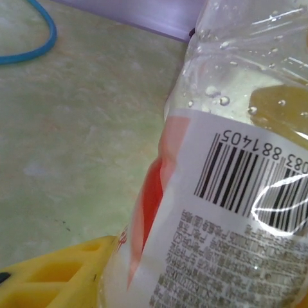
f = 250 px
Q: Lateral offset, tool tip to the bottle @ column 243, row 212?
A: right by 11 millimeters
